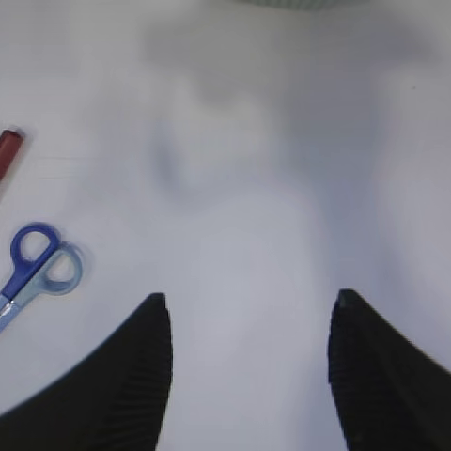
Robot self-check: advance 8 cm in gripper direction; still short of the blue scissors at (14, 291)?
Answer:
Yep
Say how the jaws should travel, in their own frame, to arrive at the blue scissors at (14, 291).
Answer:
15.5 cm to the left, 11.0 cm down and 16.9 cm forward
